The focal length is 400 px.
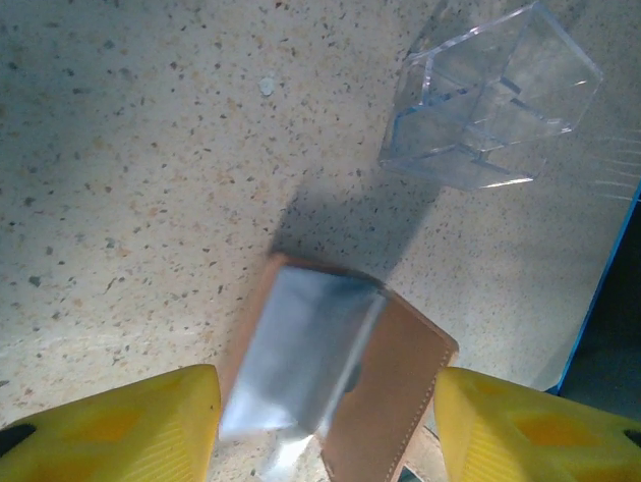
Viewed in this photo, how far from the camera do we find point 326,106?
0.634 ft

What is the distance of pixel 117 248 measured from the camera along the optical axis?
6.03 inches

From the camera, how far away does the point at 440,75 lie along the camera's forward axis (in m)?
0.24

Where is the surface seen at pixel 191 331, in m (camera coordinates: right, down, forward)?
(-0.060, 0.042, 0.186)

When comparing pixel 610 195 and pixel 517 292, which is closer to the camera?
pixel 517 292

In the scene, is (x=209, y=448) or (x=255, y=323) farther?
(x=255, y=323)

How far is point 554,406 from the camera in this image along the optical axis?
0.07 meters

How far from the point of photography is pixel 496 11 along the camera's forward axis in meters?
0.25

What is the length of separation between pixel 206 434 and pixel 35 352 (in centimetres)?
10.3

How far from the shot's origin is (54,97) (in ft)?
0.41

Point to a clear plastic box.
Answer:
[488,99]

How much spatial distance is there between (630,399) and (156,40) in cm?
79.6

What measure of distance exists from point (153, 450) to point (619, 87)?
535 mm

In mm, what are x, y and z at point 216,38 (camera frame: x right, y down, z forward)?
(-40, -78, 152)

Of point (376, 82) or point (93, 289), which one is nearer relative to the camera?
point (93, 289)

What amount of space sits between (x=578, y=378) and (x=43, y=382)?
0.78 m

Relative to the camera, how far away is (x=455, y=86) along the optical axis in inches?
9.78

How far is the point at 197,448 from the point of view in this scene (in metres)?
0.08

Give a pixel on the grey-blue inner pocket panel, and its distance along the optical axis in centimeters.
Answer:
[300, 364], 23.0 centimeters
